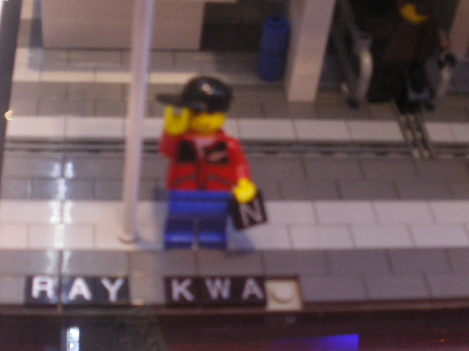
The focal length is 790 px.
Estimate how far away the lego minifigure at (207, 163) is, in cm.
18.0
